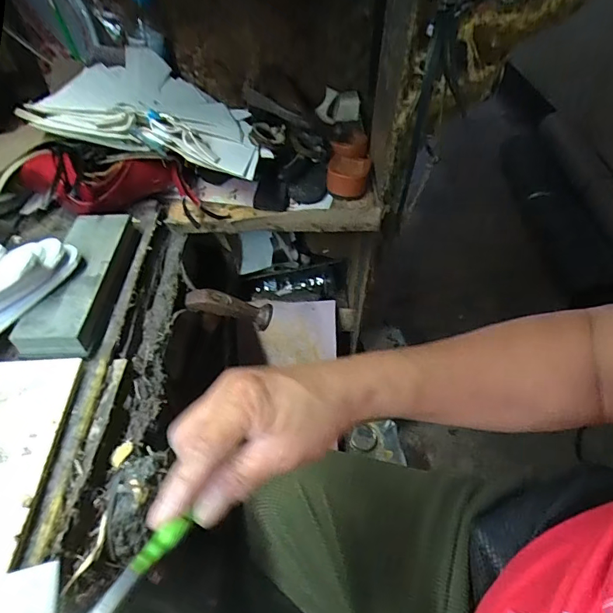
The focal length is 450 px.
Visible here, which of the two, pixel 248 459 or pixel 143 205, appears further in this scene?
pixel 143 205

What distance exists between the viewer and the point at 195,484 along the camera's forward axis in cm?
26.4

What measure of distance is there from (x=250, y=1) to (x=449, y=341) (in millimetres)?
608

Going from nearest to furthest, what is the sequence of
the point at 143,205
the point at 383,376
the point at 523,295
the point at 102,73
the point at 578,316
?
1. the point at 383,376
2. the point at 578,316
3. the point at 143,205
4. the point at 102,73
5. the point at 523,295

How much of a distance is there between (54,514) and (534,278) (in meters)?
1.487

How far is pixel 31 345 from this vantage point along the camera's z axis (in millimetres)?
403

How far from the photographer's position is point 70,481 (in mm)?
344

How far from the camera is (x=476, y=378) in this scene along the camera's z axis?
0.336 metres

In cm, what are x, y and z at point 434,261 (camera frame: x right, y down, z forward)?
(41.0, -14.3, 144.8)

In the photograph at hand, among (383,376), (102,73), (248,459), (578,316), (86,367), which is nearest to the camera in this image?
(248,459)

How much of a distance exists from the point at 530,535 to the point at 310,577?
0.244 meters

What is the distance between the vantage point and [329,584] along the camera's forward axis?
0.488m

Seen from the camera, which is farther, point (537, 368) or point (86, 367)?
point (86, 367)

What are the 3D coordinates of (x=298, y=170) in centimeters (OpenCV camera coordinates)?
(-1.1, -18.3, 60.8)

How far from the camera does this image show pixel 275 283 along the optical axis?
0.819 meters

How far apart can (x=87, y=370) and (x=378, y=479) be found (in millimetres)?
327

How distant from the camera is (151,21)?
0.695 metres

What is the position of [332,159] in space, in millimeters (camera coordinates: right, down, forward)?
(37, -207, 636)

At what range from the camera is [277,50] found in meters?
0.721

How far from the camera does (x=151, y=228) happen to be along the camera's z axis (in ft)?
1.811

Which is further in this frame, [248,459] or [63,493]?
[63,493]

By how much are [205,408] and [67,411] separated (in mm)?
153

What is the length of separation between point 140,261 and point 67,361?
150mm
